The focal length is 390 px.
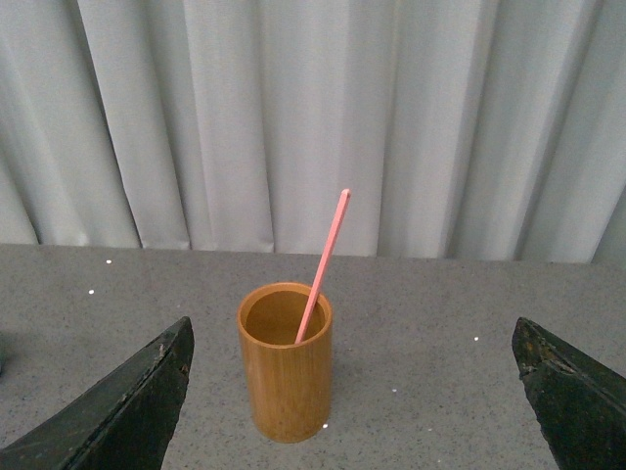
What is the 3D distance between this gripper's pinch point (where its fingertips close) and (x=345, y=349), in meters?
0.382

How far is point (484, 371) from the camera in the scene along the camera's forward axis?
17.20 inches

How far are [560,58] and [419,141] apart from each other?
0.199m

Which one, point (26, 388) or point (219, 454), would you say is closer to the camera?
point (219, 454)

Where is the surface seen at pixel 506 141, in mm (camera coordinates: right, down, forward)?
(288, -146, 578)

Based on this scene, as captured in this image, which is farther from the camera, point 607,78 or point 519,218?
point 519,218

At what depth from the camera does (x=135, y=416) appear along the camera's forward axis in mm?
73

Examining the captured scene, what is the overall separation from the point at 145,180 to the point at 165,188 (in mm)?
31

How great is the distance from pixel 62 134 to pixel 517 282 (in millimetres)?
700

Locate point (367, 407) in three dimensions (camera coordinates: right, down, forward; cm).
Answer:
(5.5, 17.2, 39.7)

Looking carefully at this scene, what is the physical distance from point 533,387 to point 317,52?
0.490 m

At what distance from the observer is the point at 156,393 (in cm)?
8.0

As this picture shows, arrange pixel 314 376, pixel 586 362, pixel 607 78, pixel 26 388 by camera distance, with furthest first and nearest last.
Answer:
pixel 607 78 → pixel 26 388 → pixel 314 376 → pixel 586 362

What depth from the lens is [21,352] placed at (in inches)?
18.08

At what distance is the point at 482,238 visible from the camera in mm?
660

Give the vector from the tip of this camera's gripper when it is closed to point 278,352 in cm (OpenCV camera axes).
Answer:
(-3.5, 6.5, 20.0)

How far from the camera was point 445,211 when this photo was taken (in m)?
0.600

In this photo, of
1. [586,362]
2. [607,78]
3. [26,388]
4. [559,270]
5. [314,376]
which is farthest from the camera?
[559,270]

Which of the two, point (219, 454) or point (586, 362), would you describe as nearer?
point (586, 362)

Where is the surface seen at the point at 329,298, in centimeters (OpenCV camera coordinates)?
(2.2, 8.2, 54.6)

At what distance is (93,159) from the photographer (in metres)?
0.569

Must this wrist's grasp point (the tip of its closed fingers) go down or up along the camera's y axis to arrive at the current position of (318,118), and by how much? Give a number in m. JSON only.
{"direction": "up", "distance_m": 0.189}

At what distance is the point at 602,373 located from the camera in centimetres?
7.7

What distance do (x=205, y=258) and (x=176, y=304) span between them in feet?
0.358

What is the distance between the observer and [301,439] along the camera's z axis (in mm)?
363

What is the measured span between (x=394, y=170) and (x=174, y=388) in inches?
21.92

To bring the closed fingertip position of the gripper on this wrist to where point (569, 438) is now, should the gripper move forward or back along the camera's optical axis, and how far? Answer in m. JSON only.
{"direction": "back", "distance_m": 0.020}
